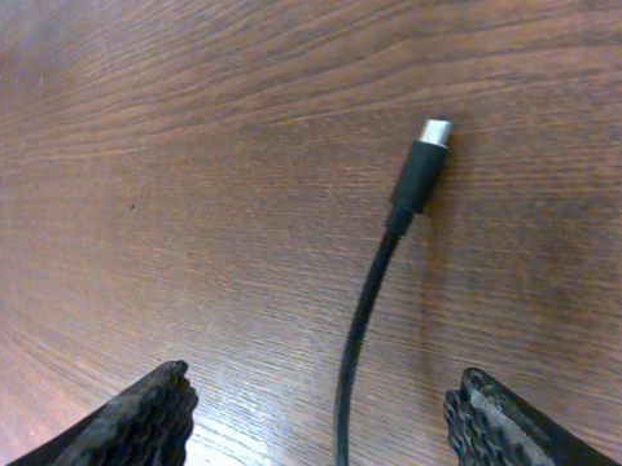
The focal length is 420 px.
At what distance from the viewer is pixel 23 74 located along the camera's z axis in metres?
0.36

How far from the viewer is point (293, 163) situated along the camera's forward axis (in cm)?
15.3

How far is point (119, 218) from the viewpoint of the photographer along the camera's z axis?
9.86 inches

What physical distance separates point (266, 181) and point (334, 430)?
9.1 centimetres

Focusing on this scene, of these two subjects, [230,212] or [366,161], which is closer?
[366,161]

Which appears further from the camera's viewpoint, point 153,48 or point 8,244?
point 8,244

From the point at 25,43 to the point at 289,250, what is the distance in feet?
1.13

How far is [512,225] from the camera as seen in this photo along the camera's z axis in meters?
0.10

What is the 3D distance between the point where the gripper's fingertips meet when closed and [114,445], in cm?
4.5

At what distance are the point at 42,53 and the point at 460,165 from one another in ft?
1.15

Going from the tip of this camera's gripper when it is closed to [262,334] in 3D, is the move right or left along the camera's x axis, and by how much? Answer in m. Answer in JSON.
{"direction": "left", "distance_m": 0.022}

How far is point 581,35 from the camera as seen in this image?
9.1cm

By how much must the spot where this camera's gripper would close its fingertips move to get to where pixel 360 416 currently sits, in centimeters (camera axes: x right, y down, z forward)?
(1.3, 2.6, 4.3)

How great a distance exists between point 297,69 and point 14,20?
35.7 cm

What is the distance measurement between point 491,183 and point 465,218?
1.1 cm

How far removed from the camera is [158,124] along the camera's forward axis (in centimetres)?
21.6

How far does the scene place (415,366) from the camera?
124mm

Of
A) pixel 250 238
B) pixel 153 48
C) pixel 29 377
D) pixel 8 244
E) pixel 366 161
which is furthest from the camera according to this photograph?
pixel 8 244

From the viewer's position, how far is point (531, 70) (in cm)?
9.8

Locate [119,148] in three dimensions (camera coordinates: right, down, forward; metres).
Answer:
(-0.110, -0.049, 0.246)

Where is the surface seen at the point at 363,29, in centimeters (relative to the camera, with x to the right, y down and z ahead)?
(1.6, -6.4, 13.0)

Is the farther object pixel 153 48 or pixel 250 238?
pixel 153 48

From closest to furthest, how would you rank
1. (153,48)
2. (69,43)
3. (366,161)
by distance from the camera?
(366,161)
(153,48)
(69,43)

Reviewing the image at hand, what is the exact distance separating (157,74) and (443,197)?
167mm

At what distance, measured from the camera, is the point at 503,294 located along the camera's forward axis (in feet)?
0.35

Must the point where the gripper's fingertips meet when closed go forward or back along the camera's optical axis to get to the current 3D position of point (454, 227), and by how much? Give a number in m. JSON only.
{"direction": "forward", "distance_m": 0.019}

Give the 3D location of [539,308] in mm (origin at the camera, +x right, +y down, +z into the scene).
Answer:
(56, 18, 100)
